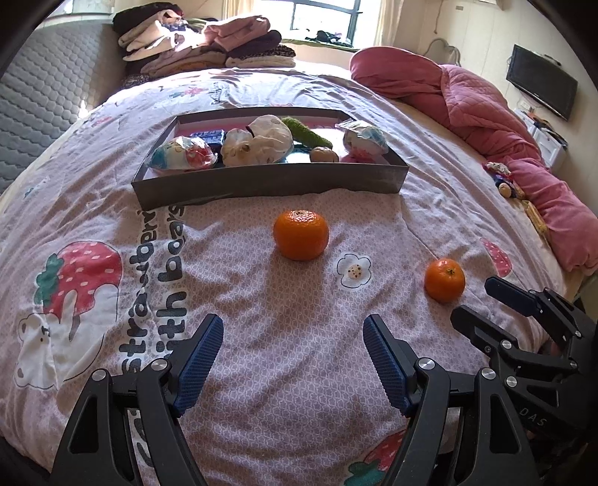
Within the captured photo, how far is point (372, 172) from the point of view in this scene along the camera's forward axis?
0.227m

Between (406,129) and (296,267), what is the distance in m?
0.485

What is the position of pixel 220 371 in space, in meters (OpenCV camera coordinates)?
(-0.044, 0.067, 0.119)

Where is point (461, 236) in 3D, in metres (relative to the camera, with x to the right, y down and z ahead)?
(0.190, -0.024, 0.215)

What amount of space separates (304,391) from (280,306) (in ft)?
0.190

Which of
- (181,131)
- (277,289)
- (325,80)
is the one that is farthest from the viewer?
(325,80)

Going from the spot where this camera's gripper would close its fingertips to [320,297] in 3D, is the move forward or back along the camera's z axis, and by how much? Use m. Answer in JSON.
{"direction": "forward", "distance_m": 0.028}

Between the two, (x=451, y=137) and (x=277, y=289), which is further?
(x=451, y=137)

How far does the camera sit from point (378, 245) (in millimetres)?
193

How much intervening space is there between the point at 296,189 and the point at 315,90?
0.523 meters

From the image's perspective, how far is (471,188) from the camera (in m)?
0.299

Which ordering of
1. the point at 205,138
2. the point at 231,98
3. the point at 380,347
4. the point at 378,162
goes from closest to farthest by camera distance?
the point at 380,347
the point at 205,138
the point at 378,162
the point at 231,98

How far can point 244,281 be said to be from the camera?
0.159m

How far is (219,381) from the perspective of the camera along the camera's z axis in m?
0.114

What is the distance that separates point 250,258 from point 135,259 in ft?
0.314

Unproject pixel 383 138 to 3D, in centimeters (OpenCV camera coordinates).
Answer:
(11.0, -14.8, 24.7)

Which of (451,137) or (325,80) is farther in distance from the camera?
(325,80)

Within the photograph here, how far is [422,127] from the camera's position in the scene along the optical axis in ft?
1.680

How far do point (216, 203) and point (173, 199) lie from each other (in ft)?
0.148

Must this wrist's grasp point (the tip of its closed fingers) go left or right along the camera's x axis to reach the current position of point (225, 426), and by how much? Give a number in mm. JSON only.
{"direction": "left", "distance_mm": 39}

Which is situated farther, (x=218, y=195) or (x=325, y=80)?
(x=325, y=80)

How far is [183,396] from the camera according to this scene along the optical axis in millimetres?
64

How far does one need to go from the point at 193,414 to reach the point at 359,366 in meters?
0.105

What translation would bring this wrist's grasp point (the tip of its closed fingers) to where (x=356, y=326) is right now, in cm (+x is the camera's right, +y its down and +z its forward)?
(4.1, 1.2, 1.6)

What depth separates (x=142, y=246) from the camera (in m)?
0.162

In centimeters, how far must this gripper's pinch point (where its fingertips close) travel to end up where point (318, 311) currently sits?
2.7

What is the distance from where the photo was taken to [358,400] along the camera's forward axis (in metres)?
0.113
